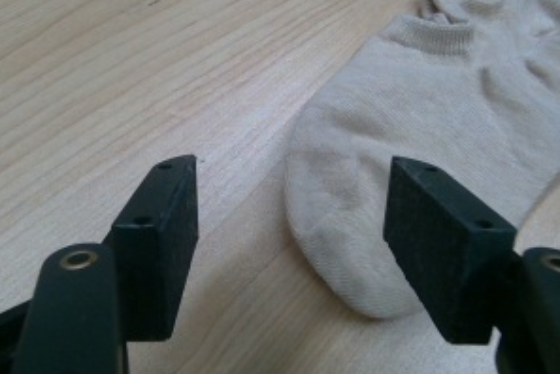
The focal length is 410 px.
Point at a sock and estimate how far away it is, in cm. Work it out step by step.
Pixel: (462, 93)
Edges: (360, 51), (525, 217)
Size in the image = √((525 − 360)² + (217 − 51)²) = 234 px
Actual size ≈ 8.6 cm
Depth = focal length × actual size / size in the image = 410 × 8.6 / 234 = 15.1 cm
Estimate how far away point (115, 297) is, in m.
0.059
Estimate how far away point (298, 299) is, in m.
0.124
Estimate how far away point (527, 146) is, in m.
0.151
